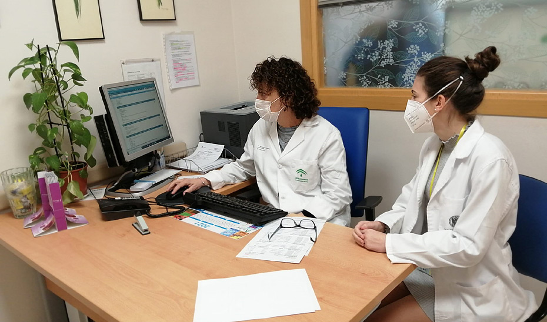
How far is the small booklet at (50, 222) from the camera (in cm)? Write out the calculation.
Edge pixels: (24, 228), (80, 215)
True span parallel to the image plane ≈ 23.1 cm
Span in the image = √((80 − 24)² + (228 − 215)²) = 57 px
Focal length ≈ 410 px
Depth = focal length × true span ÷ span in the image = 410 × 23.1 ÷ 57 = 166.2 cm
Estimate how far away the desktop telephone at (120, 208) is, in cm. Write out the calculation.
Edge pixels: (99, 210), (148, 202)
True span parallel to the image plane ≈ 20.5 cm
Span in the image = √((148 − 99)² + (210 − 202)²) = 50 px
Depth = focal length × true span ÷ span in the image = 410 × 20.5 ÷ 50 = 168.1 cm
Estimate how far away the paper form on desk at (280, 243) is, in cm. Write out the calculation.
Edge pixels: (236, 257), (324, 221)
True span parallel to the image plane ≈ 31.9 cm
Span in the image = √((324 − 236)² + (257 − 221)²) = 95 px
Depth = focal length × true span ÷ span in the image = 410 × 31.9 ÷ 95 = 137.7 cm
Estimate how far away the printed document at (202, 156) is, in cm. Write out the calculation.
Edge pixels: (222, 144), (201, 168)
True span parallel to the image plane ≈ 18.9 cm
Span in the image = √((222 − 201)² + (168 − 144)²) = 32 px
Depth = focal length × true span ÷ span in the image = 410 × 18.9 ÷ 32 = 242.2 cm
